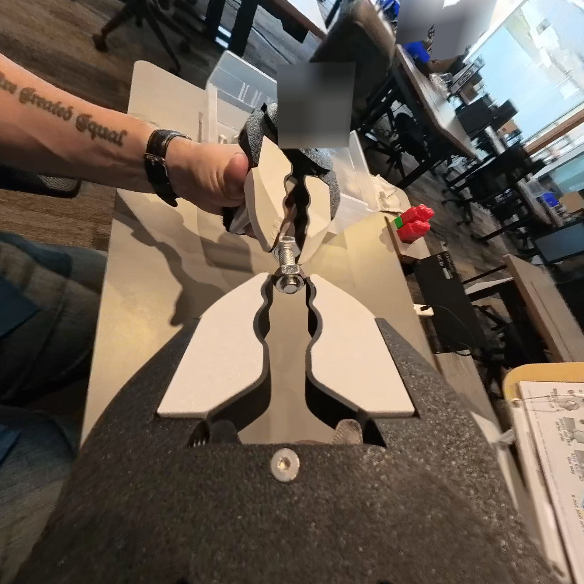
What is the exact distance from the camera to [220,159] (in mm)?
209

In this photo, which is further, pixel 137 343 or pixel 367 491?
pixel 137 343

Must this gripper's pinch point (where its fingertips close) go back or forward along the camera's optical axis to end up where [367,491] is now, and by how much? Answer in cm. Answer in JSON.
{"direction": "back", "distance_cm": 9.8}

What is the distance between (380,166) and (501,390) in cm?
252.5

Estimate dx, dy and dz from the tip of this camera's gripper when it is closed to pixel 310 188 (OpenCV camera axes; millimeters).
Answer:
(16, -72, 46)

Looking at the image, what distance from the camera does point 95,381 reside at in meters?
0.226

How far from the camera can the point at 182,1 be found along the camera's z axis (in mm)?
1968

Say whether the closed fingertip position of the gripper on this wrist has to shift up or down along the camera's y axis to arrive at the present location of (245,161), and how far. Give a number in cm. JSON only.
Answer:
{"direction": "up", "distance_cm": 7.7}

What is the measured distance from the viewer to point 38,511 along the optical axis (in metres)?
0.269

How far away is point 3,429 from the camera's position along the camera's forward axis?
29.4 centimetres

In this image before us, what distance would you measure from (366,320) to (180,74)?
227.6 cm

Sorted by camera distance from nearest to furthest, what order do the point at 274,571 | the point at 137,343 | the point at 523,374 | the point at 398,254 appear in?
the point at 274,571
the point at 137,343
the point at 523,374
the point at 398,254

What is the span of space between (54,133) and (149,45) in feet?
7.112

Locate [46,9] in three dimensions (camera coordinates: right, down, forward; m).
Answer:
(-1.323, -1.519, 1.319)

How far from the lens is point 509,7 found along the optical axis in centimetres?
421.7

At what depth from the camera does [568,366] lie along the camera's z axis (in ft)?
1.293

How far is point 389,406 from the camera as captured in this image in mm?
65

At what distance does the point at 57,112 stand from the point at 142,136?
2.97 inches

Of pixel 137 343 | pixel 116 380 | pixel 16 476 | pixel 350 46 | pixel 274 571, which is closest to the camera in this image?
pixel 274 571

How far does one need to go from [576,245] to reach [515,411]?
2.250m

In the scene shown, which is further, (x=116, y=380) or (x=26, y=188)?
(x=26, y=188)

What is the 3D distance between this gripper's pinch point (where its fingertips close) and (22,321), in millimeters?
406

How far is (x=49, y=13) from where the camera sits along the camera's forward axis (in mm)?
1322

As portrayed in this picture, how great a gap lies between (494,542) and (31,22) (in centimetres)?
229.5

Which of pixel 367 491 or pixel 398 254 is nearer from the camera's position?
pixel 367 491

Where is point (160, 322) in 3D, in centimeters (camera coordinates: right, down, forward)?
(-14.7, 3.4, 27.4)

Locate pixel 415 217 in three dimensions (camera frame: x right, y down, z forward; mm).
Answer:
(322, -196, 641)
